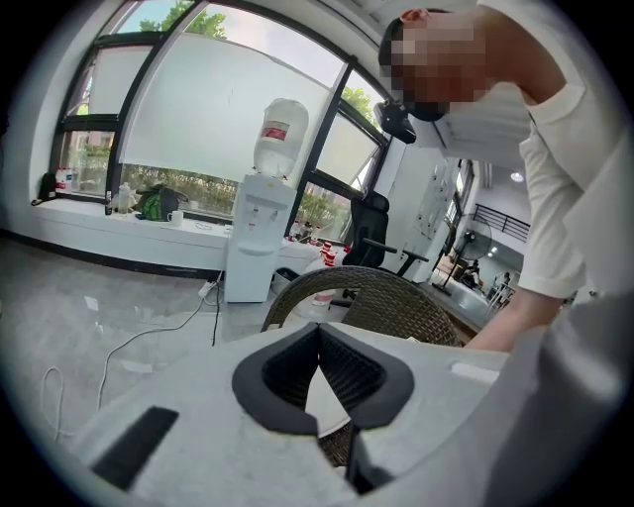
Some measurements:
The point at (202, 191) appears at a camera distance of 1.052 metres.
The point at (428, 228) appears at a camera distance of 1.576 metres.
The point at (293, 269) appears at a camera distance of 1.371 metres.
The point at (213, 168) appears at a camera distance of 1.014 metres.
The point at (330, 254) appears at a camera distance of 1.032 metres.
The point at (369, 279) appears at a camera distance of 0.510 metres.
